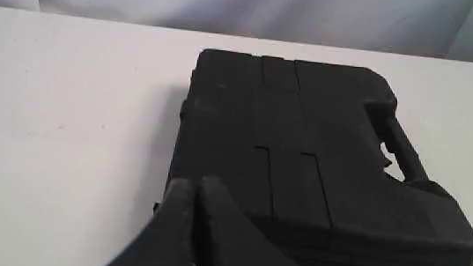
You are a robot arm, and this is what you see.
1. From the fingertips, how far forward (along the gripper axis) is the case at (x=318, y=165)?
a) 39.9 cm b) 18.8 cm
b
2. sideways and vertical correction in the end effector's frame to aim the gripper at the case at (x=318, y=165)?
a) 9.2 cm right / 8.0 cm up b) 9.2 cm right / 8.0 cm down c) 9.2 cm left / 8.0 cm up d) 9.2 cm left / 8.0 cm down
b
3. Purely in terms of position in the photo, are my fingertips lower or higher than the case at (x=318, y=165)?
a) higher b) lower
b
